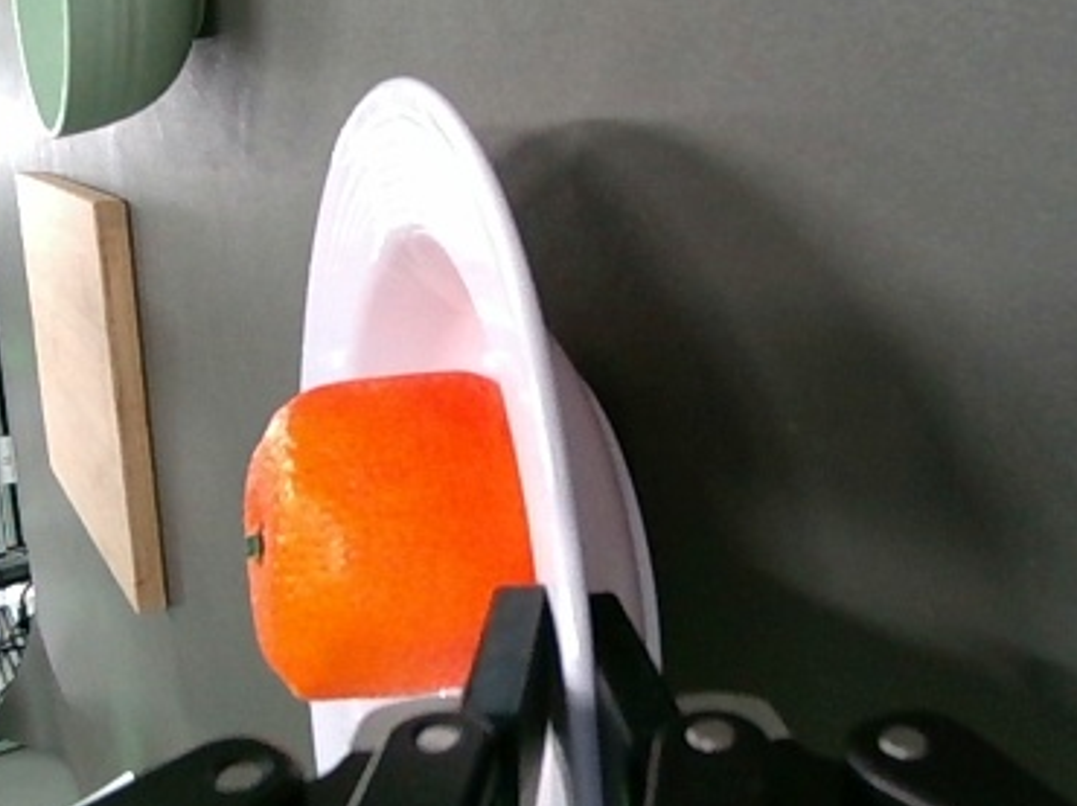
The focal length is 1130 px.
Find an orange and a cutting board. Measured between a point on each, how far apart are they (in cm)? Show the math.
Orange: at (382, 499), depth: about 19.6 cm
Cutting board: at (77, 231), depth: about 65.8 cm
Gap in the image plane: about 28.4 cm
Depth gap = 65.8 - 19.6 = 46.2 cm
Distance = sqrt(gap in the image plane^2 + depth gap^2) = sqrt(28.4^2 + 46.2^2) = 54.2 cm
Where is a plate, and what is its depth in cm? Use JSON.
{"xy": [420, 283], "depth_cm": 25.7}
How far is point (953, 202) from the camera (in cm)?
15.7
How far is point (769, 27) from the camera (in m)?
0.183
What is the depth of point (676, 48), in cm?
20.3
